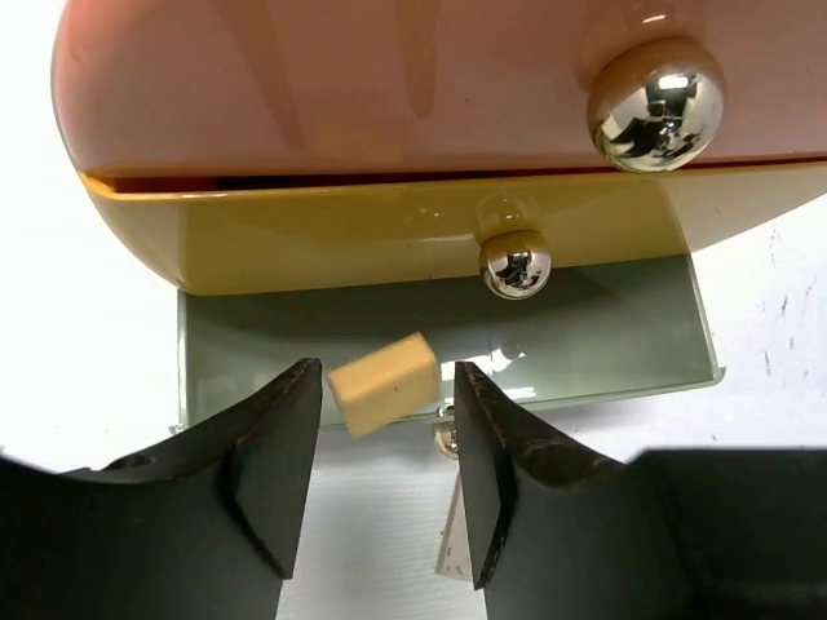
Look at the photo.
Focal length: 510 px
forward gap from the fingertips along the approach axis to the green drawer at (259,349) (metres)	0.025
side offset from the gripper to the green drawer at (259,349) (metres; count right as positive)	-0.047
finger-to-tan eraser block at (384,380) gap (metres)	0.005
